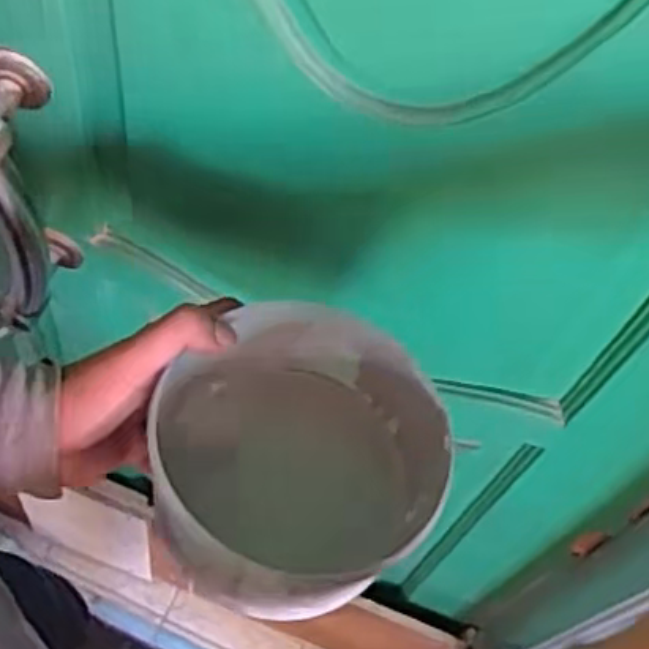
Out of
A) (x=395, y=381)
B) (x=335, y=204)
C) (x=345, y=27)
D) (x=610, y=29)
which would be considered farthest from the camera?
(x=335, y=204)

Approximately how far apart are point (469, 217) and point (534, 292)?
0.236 ft

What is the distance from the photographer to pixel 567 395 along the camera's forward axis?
0.655 metres

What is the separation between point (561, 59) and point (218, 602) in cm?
113.4

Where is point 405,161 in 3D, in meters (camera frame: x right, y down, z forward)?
(0.042, -0.085, 0.512)

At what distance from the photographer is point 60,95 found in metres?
0.569

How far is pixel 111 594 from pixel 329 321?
1.010 meters

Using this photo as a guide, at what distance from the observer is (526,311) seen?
0.596 metres

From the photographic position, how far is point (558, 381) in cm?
64.8

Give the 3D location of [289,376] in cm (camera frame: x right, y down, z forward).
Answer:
(-2.1, 3.1, 58.9)

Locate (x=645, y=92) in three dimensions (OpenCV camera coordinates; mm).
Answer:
(134, -98, 419)

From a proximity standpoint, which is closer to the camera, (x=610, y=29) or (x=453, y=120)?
(x=610, y=29)

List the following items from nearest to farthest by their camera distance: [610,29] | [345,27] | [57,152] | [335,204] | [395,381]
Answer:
1. [610,29]
2. [345,27]
3. [395,381]
4. [335,204]
5. [57,152]

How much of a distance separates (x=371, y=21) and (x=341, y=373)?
192mm

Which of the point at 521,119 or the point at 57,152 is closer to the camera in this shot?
the point at 521,119

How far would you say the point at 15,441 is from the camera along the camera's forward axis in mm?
459

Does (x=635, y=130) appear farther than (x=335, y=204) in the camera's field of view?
No

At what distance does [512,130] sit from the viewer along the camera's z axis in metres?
0.464

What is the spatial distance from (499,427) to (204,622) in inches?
31.66

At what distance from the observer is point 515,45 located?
418 millimetres

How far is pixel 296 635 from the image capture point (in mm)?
1378

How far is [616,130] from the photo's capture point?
17.47 inches

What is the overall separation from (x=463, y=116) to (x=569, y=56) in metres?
0.064
